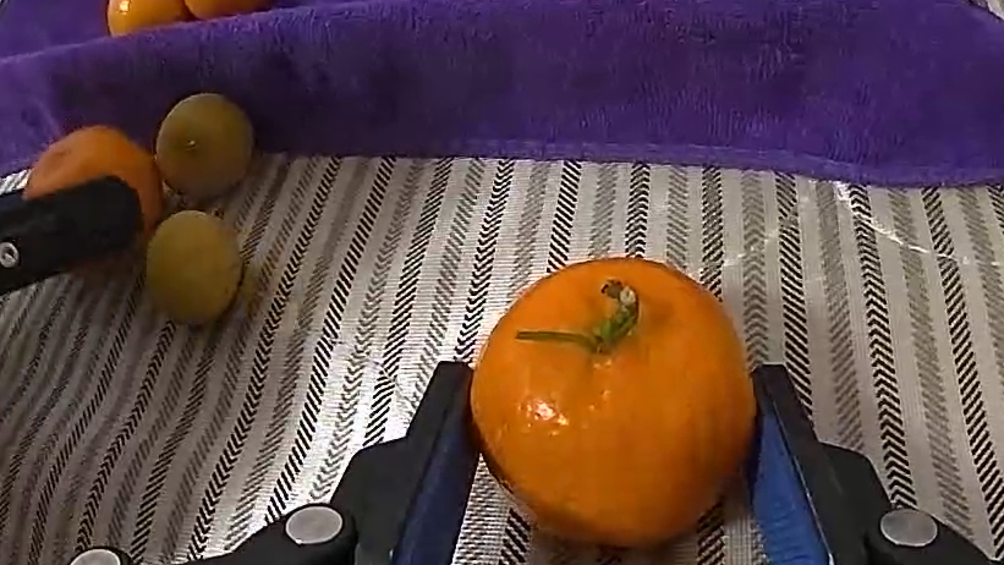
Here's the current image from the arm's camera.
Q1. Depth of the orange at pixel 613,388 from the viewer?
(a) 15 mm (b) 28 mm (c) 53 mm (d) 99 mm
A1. d

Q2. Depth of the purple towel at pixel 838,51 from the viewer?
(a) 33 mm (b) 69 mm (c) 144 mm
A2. c

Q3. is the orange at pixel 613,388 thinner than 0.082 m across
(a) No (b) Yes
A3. b

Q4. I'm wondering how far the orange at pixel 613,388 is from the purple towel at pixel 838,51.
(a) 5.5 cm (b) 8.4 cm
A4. b

